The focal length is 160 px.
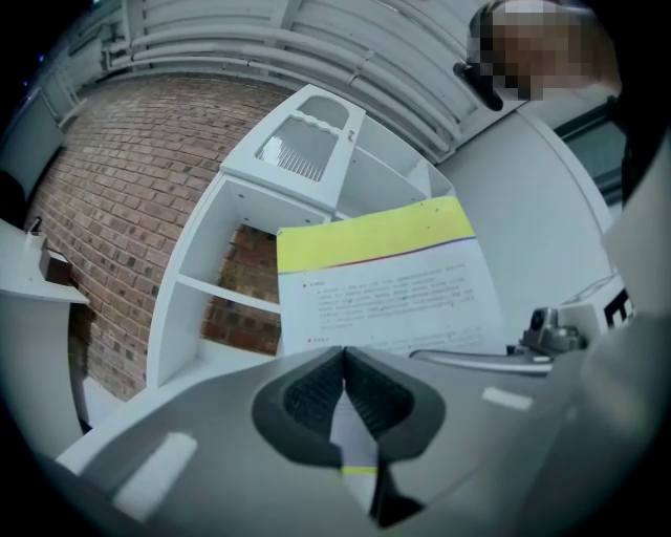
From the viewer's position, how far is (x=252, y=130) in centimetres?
31.9

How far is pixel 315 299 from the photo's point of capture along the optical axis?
0.127 meters

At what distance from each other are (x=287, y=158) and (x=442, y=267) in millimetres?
440

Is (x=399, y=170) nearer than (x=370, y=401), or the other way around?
(x=370, y=401)

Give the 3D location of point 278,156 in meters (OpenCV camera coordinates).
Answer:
(-0.162, -0.294, 0.350)

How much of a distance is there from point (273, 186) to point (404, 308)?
1.217ft

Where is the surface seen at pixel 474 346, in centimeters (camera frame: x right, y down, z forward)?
(10.3, 6.0, 9.2)

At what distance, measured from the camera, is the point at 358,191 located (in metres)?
0.693

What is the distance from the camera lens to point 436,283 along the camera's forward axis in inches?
4.51

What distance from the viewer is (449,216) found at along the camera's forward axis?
12.4cm

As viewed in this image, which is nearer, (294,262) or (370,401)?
(370,401)

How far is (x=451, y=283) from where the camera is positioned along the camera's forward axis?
0.111m

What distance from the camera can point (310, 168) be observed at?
0.380 m

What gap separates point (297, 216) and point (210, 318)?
47.6cm

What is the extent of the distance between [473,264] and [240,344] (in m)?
0.666

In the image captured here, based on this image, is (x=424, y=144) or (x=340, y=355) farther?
(x=424, y=144)

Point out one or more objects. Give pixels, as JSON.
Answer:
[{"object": "brick wall", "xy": [126, 189]}]

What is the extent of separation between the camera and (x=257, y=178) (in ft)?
1.025
